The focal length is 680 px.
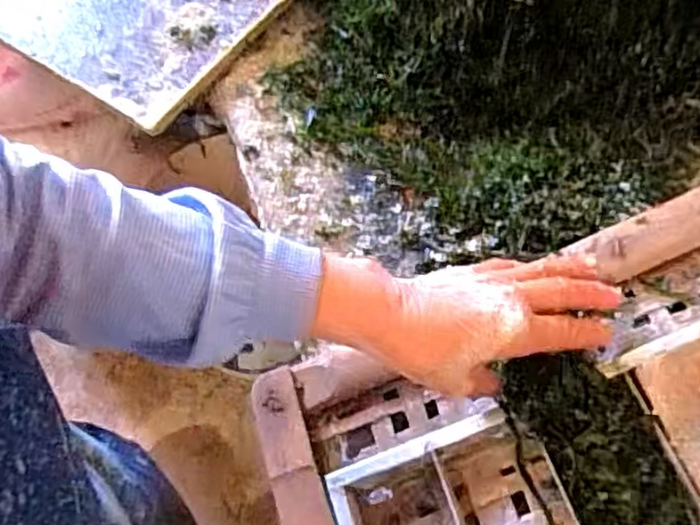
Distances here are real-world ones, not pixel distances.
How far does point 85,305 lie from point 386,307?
156 mm

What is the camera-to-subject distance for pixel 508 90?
24.79 inches

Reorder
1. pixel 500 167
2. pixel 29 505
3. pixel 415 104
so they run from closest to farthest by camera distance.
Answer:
pixel 29 505, pixel 500 167, pixel 415 104

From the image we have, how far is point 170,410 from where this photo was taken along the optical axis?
1.278m

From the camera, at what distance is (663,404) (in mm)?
397

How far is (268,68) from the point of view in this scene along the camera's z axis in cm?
68.1

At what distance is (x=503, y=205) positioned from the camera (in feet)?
1.886

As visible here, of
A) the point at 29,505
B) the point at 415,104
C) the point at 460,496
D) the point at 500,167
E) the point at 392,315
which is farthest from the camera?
the point at 415,104

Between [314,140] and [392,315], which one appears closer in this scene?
[392,315]

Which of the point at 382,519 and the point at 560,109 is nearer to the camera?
the point at 382,519

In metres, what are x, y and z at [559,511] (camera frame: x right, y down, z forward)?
(0.124, 0.147, 0.420)

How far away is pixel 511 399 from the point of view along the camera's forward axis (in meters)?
0.431

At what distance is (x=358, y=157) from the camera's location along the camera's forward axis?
2.052ft

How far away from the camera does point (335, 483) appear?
449 mm

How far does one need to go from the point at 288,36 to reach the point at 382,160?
0.190 meters

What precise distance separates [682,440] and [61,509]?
319mm

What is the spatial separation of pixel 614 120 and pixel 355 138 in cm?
24.2

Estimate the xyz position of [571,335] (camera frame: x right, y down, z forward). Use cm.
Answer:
(12.9, 4.2, 40.8)

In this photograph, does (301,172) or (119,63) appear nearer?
(301,172)

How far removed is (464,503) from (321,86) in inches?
16.07

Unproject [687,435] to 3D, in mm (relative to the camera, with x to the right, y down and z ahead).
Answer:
(183, 93, 386)

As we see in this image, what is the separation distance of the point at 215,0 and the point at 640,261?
1.640 ft

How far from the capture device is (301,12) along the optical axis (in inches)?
28.23
